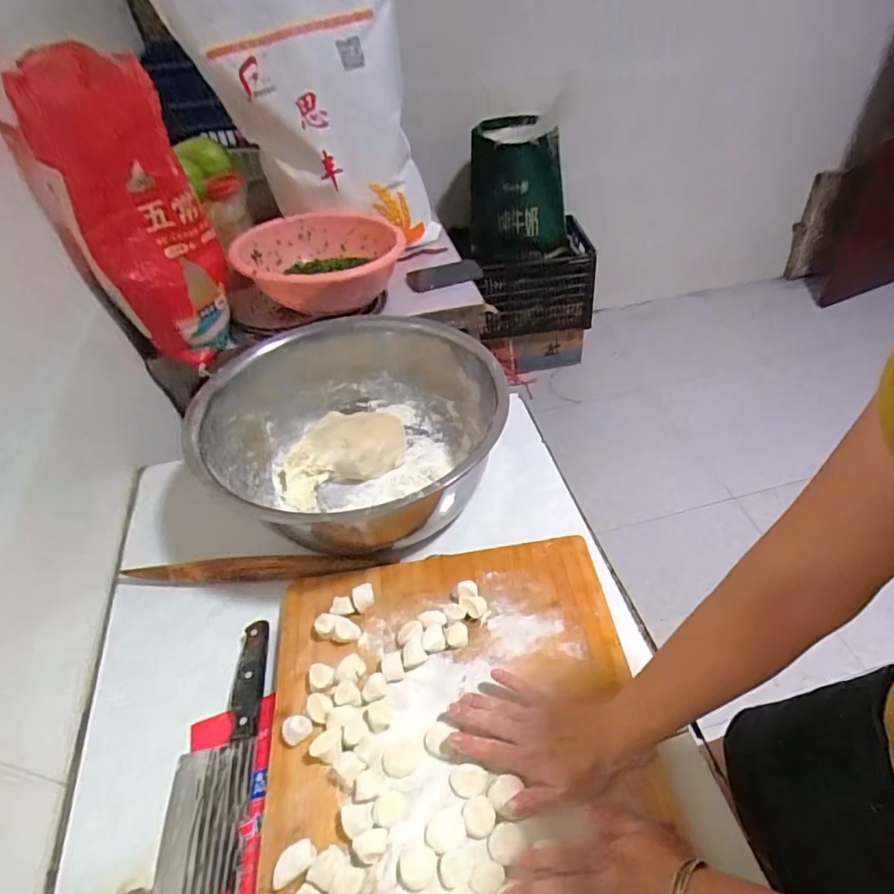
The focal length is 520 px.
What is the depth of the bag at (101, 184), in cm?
81.9
